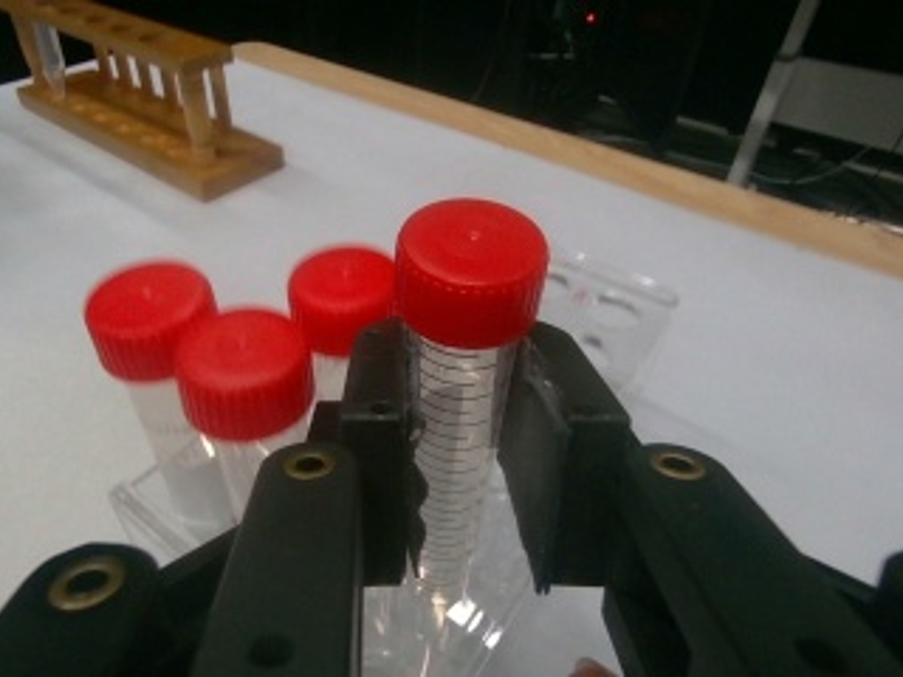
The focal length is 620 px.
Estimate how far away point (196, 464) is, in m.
0.120
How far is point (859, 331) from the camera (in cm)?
29.3
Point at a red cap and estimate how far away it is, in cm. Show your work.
Position in the image: (469, 269)
Edge pixels: (396, 273), (546, 273)
Size in the image = 546 - 396 = 150 px
Actual size ~ 1.7 cm
Distance from the camera = focal length * actual size / size in the image = 620 * 1.7 / 150 = 7.0 cm
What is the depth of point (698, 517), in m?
0.061
